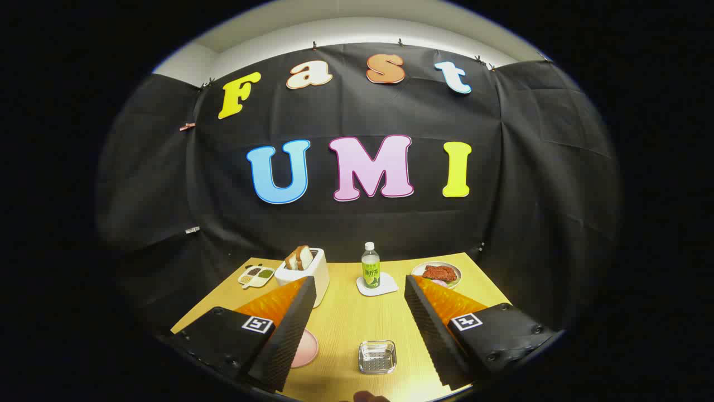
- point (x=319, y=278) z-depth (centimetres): 56.3
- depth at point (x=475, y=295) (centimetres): 47.4
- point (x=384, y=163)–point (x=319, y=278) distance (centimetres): 56.1
